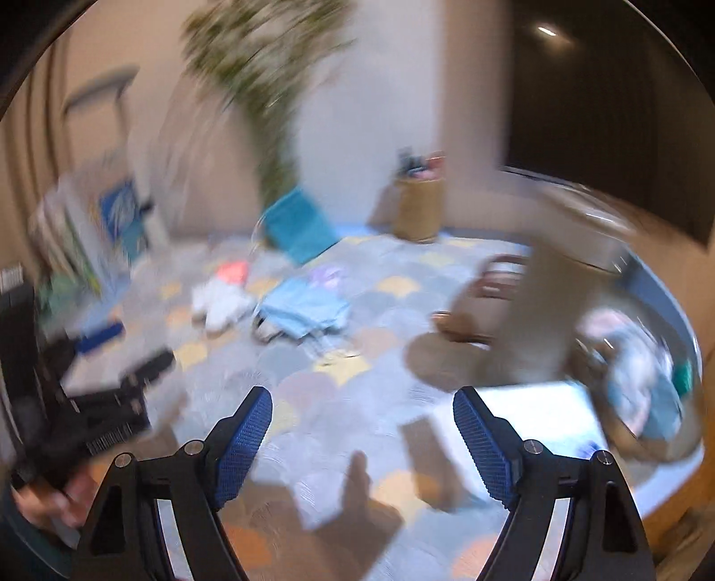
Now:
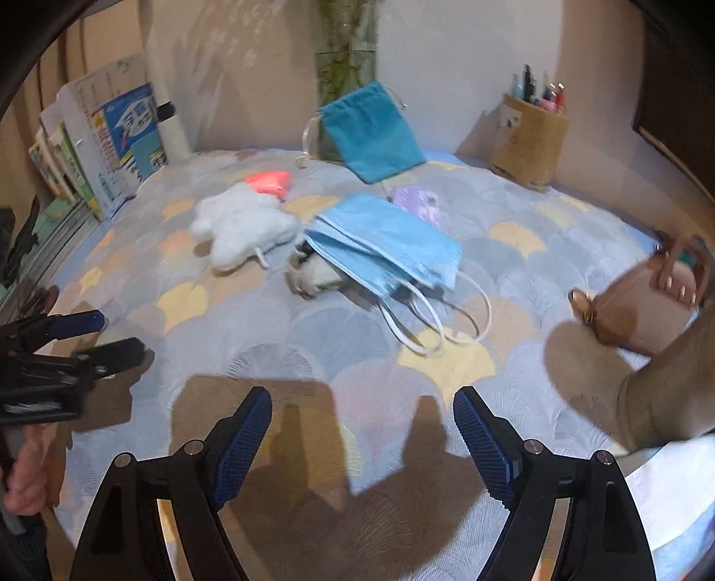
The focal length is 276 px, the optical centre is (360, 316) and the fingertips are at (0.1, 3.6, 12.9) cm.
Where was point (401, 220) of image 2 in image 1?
[313, 292]
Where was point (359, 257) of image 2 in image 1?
[288, 318]
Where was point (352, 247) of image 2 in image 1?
[285, 313]
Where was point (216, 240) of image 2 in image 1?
[208, 315]
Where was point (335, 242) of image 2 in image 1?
[276, 311]
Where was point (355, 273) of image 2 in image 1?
[287, 327]
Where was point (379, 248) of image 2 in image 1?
[299, 312]
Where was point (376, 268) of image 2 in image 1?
[298, 323]
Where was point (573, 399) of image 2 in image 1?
[426, 376]
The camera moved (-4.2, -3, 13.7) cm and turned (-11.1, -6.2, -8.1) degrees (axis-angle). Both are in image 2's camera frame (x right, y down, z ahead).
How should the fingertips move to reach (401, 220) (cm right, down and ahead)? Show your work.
In image 1: (313, 292)
Lens distortion: too large to triangulate
Depth ≈ 17.2 cm
Right of the camera ≈ 2.7 cm
Down from the camera ≈ -6.3 cm
From the fingertips = (right, down, depth) - fingertips = (2.7, -6.3, 17.2) - (0.1, 3.6, 12.9) = (2.6, -9.9, 4.3) cm
Is that point where the fingertips would close? no
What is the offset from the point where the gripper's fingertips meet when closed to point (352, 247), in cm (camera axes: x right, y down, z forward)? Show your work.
In image 1: (285, 313)
Lens distortion: too large to triangulate
Depth ≈ 15.9 cm
Right of the camera = (x - centre x) · depth / focal length = (352 - 360) · 15.9 / 276 = -0.5 cm
Down from the camera = (y - centre y) · depth / focal length = (247 - 316) · 15.9 / 276 = -4.0 cm
From the fingertips = (right, down, depth) - fingertips = (-0.5, -4.0, 15.9) - (0.1, 3.6, 12.9) = (-0.6, -7.6, 3.0) cm
Is that point where the fingertips would close? no
